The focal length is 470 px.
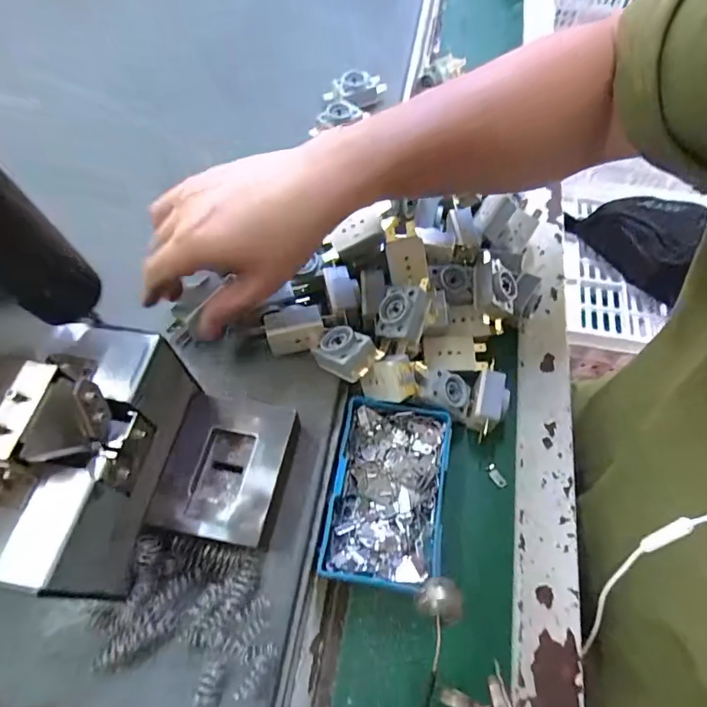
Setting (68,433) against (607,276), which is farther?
(607,276)

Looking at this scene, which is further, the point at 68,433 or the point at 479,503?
the point at 479,503

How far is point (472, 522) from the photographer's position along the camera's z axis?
1.042 ft

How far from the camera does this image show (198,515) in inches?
10.20

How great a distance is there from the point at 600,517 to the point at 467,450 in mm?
99

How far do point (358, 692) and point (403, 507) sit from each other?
105 millimetres

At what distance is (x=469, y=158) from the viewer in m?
0.29

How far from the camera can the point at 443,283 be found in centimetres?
34.9

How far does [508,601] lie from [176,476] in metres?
0.23

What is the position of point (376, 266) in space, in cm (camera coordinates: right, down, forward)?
(1.8, -6.7, 36.5)

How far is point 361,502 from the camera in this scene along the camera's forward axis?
0.997ft

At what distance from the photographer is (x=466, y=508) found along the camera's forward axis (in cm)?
32.0

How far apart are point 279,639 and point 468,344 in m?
0.23

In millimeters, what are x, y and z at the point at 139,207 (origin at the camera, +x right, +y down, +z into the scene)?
(-176, -121, 399)

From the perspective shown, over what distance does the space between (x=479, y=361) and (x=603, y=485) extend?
4.73 inches

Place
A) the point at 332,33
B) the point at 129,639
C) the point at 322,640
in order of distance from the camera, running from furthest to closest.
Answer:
the point at 332,33 > the point at 322,640 > the point at 129,639

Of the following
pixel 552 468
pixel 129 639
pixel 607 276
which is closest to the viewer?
pixel 129 639

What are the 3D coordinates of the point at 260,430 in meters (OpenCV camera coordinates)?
(-0.055, 0.046, 0.280)

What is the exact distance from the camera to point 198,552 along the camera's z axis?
259 millimetres

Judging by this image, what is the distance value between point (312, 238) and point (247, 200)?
4.0 centimetres

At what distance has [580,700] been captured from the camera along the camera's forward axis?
0.26 metres

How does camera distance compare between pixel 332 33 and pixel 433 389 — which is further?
pixel 332 33

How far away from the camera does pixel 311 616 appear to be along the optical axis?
278 millimetres
